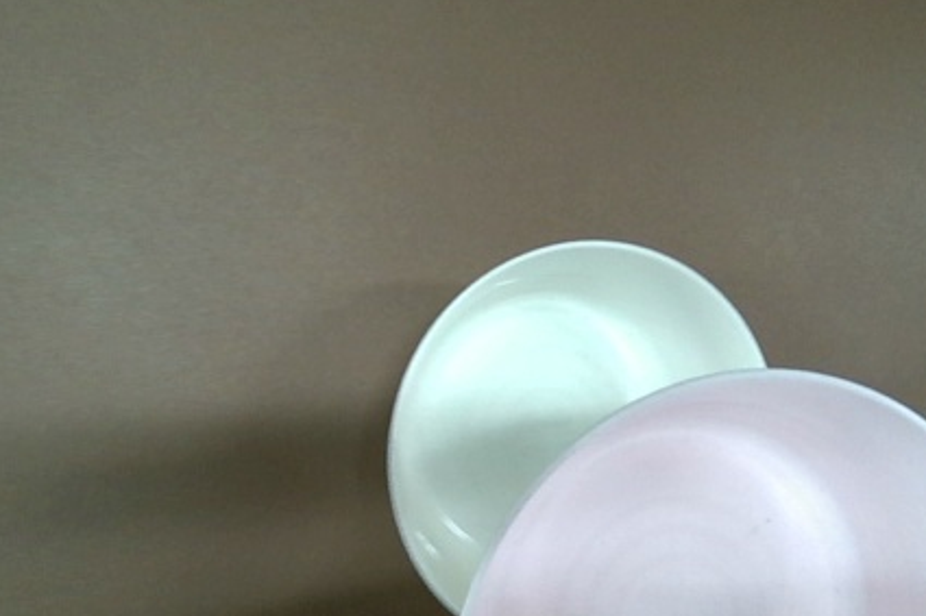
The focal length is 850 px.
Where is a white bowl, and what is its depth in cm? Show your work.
Location: (539, 408)
Edges: (393, 506), (688, 268)
Size in pixels = sqrt((688 - 393)**2 + (506 - 268)**2) = 379 px
Real size ~ 11.7 cm
Distance = focal length * real size / size in pixels = 850 * 11.7 / 379 = 26.2 cm
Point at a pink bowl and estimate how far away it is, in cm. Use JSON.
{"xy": [759, 604], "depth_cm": 19.6}
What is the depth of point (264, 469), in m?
0.26
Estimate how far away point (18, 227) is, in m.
0.23
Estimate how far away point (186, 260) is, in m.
0.25
